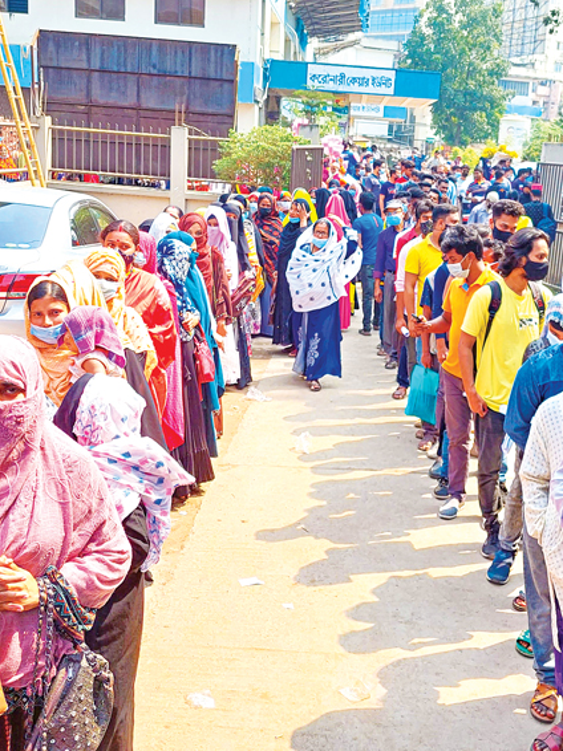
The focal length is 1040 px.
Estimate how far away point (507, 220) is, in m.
8.117
